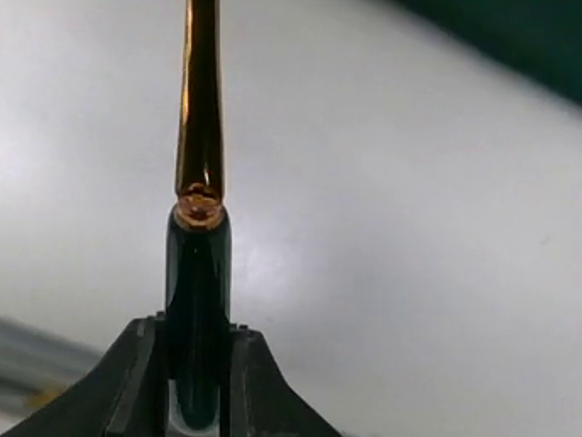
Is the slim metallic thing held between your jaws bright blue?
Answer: No, the slim metallic thing is a gold or copper colour.
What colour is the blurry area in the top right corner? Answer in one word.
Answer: Green
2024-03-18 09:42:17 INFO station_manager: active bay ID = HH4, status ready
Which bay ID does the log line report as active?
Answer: The log line reports the active bay ID as HH4.
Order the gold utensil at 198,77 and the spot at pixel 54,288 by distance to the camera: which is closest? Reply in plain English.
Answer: It's the gold utensil at 198,77.
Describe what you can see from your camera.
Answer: Your dark gripper jaws are at the bottom of the view, closed around a slender, shiny object with a gold or copper-coloured shaft and a dark lower part. Behind it is a pale, slightly glossy surface. There is a dark green area in the upper right corner and some blurry grey shapes at the lower left.
